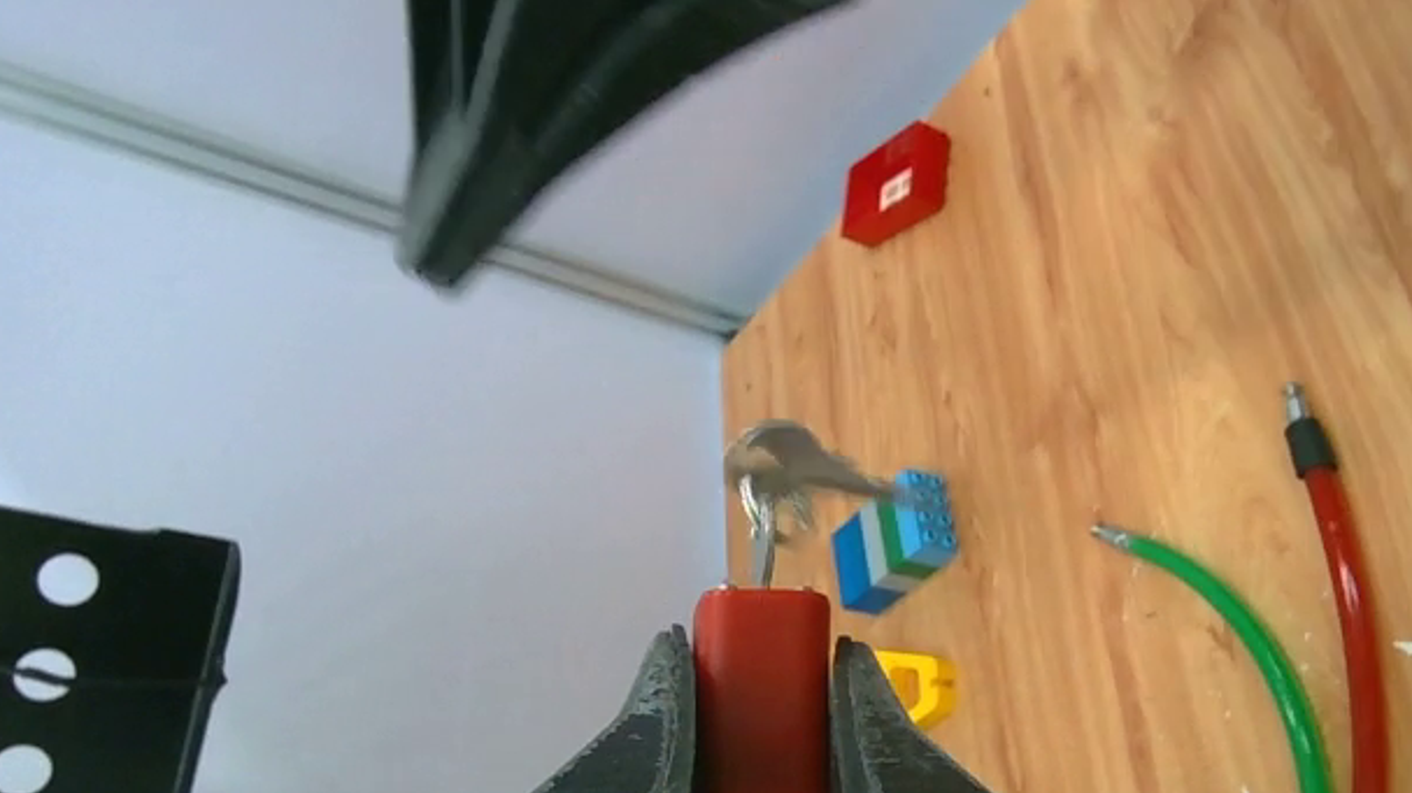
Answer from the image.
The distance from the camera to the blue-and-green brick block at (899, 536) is 69.0 cm.
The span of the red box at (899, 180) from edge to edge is 10.8 cm.
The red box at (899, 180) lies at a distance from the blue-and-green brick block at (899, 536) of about 30.1 cm.
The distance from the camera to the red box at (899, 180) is 79.5 cm.
